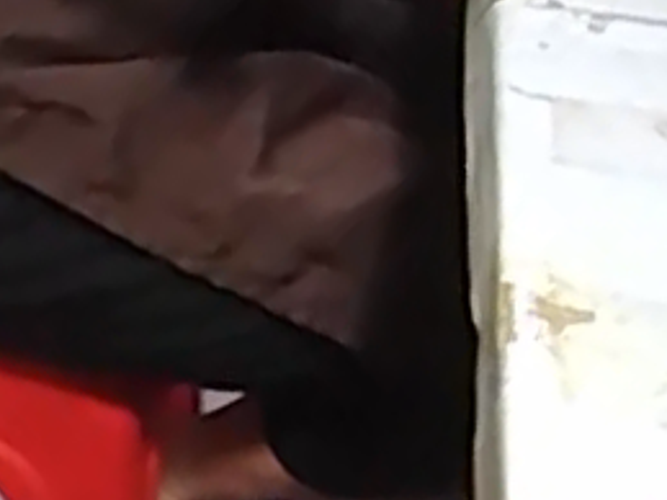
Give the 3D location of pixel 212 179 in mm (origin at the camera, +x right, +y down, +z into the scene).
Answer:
(-54, -32, 679)

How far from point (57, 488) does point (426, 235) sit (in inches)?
10.12

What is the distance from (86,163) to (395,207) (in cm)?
14.3

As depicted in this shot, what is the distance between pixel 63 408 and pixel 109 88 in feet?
0.635

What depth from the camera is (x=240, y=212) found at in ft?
2.237

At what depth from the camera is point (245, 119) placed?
70.0 centimetres

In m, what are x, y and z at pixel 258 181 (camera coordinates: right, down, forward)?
(-0.034, -0.031, 0.684)

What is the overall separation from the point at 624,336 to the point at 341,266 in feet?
0.955

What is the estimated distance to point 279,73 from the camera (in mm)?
735

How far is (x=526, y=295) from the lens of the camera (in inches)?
16.05

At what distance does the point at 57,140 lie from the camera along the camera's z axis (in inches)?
25.58

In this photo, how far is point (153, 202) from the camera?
2.200ft

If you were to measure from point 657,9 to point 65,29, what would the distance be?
254 mm

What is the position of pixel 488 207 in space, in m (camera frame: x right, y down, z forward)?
(0.045, -0.012, 0.442)

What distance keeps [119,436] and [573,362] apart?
1.460ft

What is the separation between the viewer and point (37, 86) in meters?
0.645

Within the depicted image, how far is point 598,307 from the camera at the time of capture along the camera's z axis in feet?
1.320

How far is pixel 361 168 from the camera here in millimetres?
714
